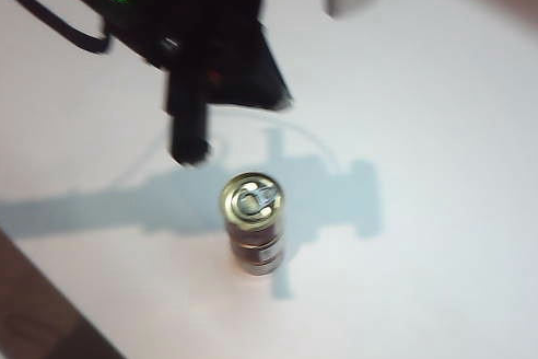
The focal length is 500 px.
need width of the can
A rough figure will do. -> 2 in
